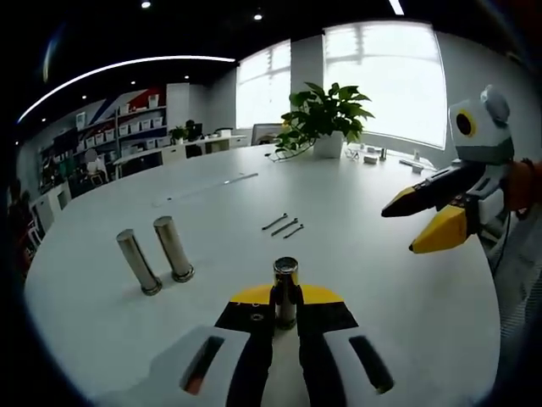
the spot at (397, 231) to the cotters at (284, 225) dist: 17.5 cm.
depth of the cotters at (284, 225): 25.5 cm.
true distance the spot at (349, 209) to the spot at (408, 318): 21.7 cm.
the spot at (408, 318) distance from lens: 10.6 cm.
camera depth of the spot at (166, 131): 378.7 cm.
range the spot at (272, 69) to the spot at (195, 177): 348.2 cm.
